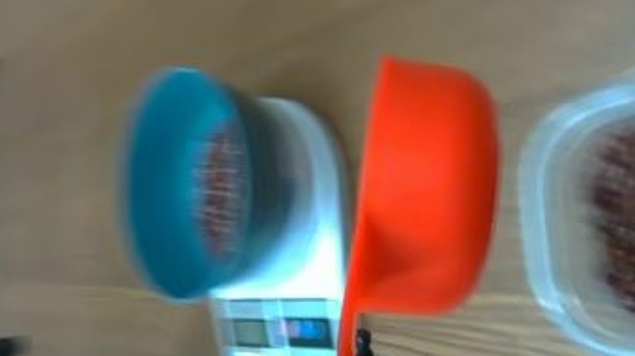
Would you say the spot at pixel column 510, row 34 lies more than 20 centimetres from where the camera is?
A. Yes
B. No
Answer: A.
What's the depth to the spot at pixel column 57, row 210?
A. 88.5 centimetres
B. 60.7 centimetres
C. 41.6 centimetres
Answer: A.
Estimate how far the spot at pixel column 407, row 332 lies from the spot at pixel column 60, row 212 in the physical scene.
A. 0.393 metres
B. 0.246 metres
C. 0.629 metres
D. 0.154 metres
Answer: C.
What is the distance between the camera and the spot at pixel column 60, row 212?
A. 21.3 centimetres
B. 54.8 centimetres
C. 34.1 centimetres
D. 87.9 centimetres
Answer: D.
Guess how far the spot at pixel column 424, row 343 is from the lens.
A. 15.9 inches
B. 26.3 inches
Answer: A.
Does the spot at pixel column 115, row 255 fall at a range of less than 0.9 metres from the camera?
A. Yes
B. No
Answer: A.
